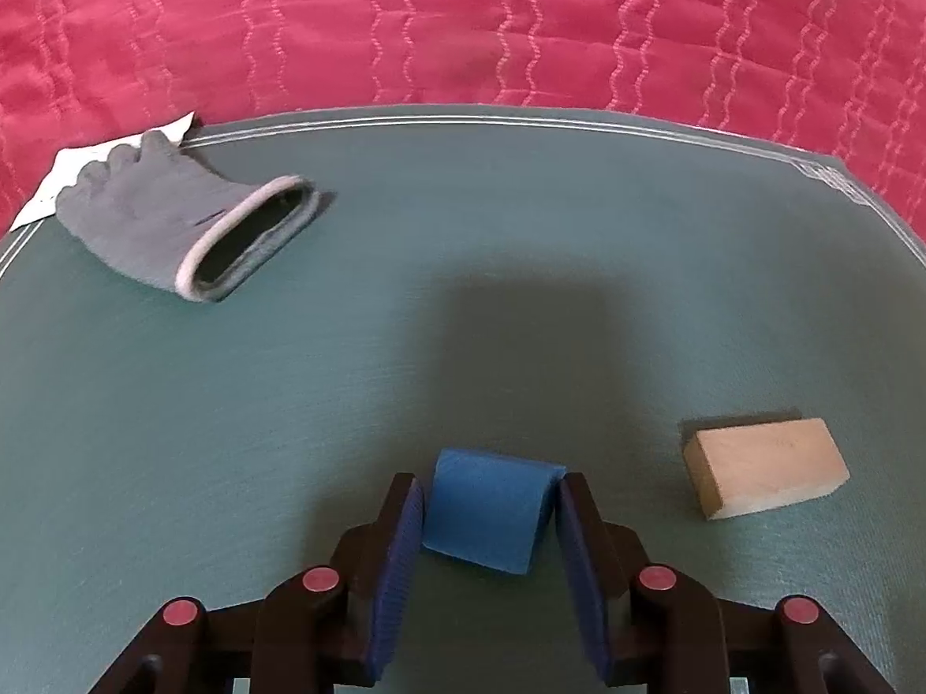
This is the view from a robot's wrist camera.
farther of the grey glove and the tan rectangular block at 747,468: The grey glove.
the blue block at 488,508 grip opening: 3.1cm.
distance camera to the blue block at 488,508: 11.9cm.
